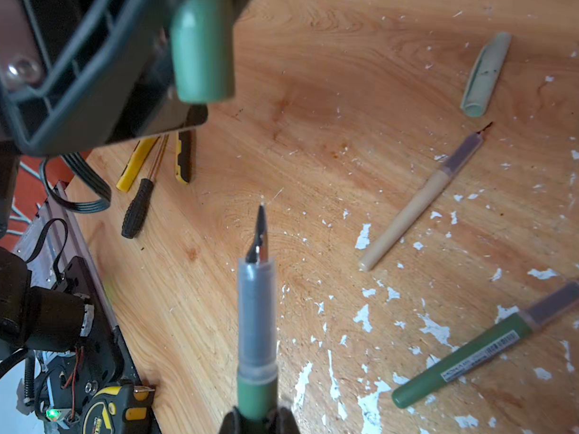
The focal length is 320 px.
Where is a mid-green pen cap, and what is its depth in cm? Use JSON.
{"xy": [203, 43], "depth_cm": 6.5}
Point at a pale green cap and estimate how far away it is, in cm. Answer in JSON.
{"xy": [486, 75], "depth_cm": 21.7}
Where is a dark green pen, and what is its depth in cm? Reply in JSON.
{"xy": [504, 338], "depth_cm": 16.9}
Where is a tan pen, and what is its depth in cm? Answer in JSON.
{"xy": [420, 201], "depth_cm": 21.6}
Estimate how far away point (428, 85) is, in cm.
25.1
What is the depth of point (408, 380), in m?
0.194
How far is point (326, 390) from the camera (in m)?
0.218
